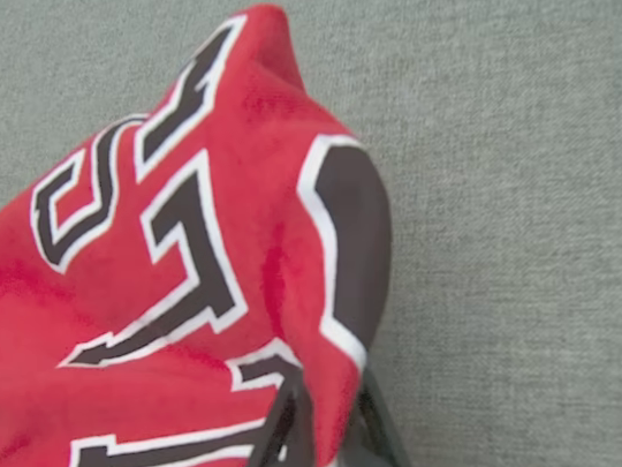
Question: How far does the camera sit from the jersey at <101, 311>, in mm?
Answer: approx. 133 millimeters

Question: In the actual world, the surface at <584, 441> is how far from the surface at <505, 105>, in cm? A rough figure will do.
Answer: approx. 8 centimeters

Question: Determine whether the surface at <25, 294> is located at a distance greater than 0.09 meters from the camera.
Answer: yep

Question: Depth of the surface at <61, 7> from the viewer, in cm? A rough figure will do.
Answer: approx. 27 centimeters

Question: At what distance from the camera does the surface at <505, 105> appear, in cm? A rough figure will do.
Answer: approx. 14 centimeters

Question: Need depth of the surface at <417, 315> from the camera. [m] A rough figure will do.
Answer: approx. 0.13 meters

